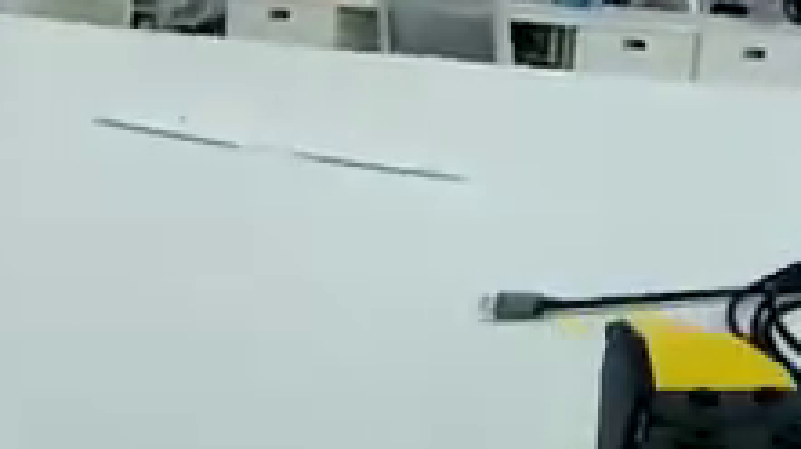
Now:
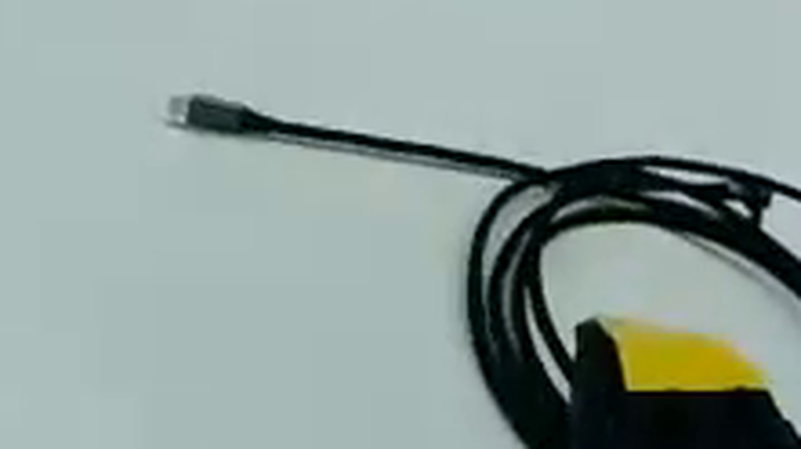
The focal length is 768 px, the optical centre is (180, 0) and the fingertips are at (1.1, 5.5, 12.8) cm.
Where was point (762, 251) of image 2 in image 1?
out of view
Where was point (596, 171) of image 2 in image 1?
[776, 279]
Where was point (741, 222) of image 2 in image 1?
out of view
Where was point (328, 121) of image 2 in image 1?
[598, 294]
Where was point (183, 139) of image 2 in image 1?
[499, 331]
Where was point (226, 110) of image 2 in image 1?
[524, 300]
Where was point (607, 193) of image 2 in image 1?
[789, 291]
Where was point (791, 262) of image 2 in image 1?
out of view
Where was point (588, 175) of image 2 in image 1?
[773, 282]
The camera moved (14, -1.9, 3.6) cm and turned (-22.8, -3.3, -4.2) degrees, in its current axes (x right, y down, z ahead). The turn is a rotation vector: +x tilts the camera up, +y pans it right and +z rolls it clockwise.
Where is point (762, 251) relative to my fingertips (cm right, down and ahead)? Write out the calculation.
In image 1: out of view, so can't triangulate
Depth by eye ≈ 20.9 cm
Right of the camera ≈ 21.3 cm
Down from the camera ≈ 9.2 cm
Offset = (right, down, depth) − fingertips = (21.3, 9.2, 20.9) − (1.1, 5.5, 12.8) = (20.2, 3.7, 8.1) cm
Is that point where the fingertips would close? no
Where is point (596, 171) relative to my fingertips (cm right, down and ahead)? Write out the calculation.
In image 1: (776, 279)
Lens distortion: too large to triangulate
Depth by eye ≈ 24.8 cm
Right of the camera ≈ 15.3 cm
Down from the camera ≈ 6.3 cm
Offset = (right, down, depth) − fingertips = (15.3, 6.3, 24.8) − (1.1, 5.5, 12.8) = (14.2, 0.8, 12.0) cm
Is that point where the fingertips would close? no
